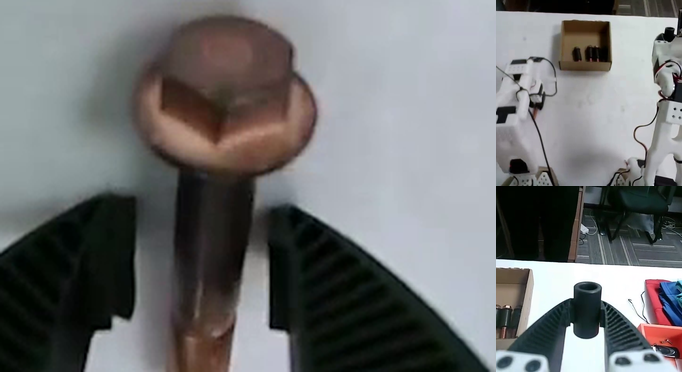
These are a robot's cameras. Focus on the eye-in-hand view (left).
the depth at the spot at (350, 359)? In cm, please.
Around 9.8 centimeters.

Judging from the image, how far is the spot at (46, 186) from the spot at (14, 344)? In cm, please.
That's roughly 4.7 centimeters.

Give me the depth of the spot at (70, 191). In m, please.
I'd estimate 0.143 meters.

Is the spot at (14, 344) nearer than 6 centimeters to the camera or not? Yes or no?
no

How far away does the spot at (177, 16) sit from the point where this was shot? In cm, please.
The depth is 12.4 centimeters.

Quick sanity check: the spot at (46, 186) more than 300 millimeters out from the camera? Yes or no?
no

